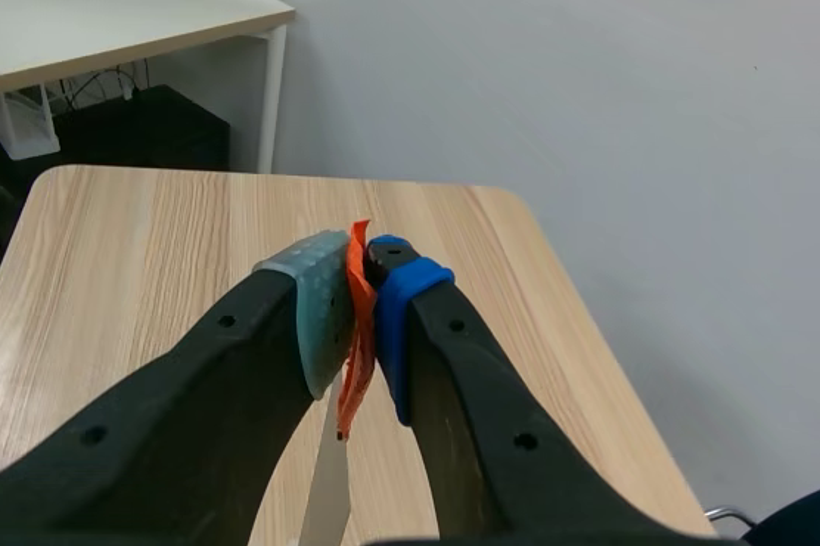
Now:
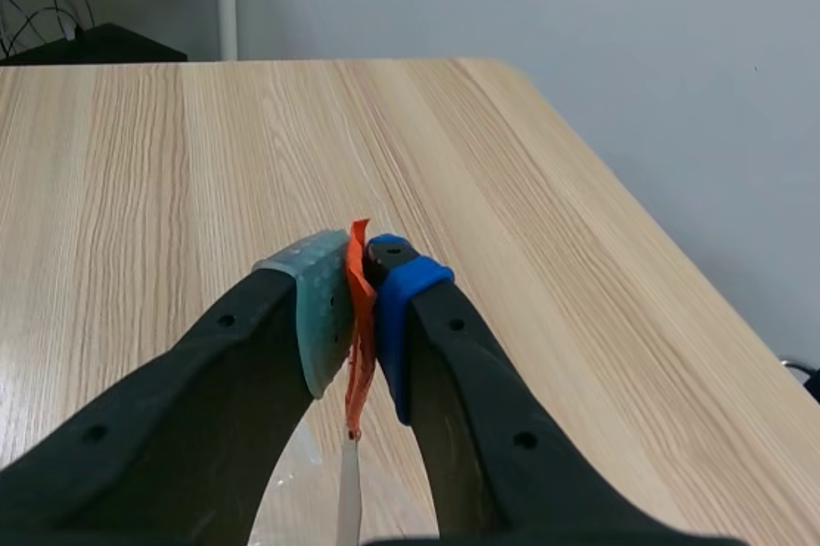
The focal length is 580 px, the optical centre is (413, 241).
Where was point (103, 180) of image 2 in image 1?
[156, 289]
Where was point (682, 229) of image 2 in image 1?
[663, 348]
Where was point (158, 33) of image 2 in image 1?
[205, 97]
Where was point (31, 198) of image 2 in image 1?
[96, 301]
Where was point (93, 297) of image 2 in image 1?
hidden
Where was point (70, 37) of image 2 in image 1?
[127, 97]
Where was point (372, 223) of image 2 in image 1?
hidden
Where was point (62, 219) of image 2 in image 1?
[120, 324]
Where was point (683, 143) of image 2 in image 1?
[671, 273]
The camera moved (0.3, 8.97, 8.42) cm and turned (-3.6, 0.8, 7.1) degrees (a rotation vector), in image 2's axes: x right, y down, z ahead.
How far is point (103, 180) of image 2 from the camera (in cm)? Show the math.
In image 1: (156, 289)
Lens distortion: small
Without the rotation = (156, 289) rotated by (3.6, -0.8, -7.1) degrees = (153, 285)
Parallax in y = 285 − 180 = 105 px
Pixels from centre = 285 − 241 = 44 px
Depth = (focal length × move down − pixels from centre × move ahead) ÷ parallax = (580 × 8.97 − 44 × 8.42) ÷ 105 = (5202.6 − 370.48) ÷ 105 = 4832.12 ÷ 105 = 46.0 cm
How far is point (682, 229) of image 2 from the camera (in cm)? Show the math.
In image 1: (663, 348)
Lens distortion: small
Without the rotation = (663, 348) rotated by (3.6, -0.8, -7.1) degrees = (660, 280)
Parallax in y = 280 − 229 = 51 px
Pixels from centre = 280 − 241 = 39 px
Depth = (focal length × move down − pixels from centre × move ahead) ÷ parallax = (580 × 8.97 − 39 × 8.42) ÷ 51 = (5202.6 − 328.38) ÷ 51 = 4874.22 ÷ 51 = 95.6 cm
